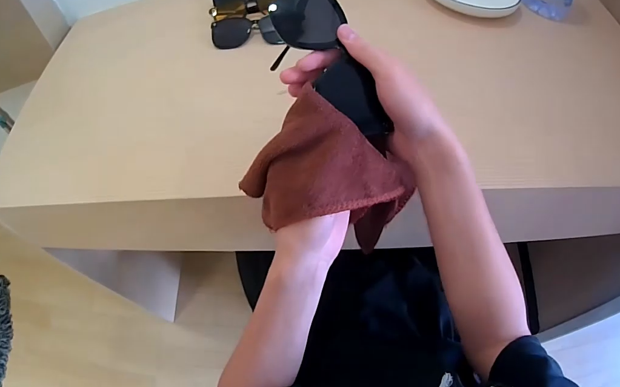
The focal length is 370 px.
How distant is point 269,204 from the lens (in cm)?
29.6

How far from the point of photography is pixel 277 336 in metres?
0.313

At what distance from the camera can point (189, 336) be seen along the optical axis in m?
1.046

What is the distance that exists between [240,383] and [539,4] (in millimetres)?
720

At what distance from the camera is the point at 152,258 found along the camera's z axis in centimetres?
96.4

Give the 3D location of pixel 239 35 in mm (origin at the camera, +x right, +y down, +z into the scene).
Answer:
(-98, -230, 500)

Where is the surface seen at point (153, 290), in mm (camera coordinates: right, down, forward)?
(-450, 281, 984)

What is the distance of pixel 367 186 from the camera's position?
0.908ft

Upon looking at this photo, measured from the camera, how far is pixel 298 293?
299 mm

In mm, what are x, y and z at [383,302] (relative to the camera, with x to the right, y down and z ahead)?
(99, 144, 476)

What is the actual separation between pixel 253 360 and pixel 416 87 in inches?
11.09

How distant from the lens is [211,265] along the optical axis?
1.141 metres

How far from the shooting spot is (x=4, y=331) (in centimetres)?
100.4

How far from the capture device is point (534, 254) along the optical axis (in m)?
0.957
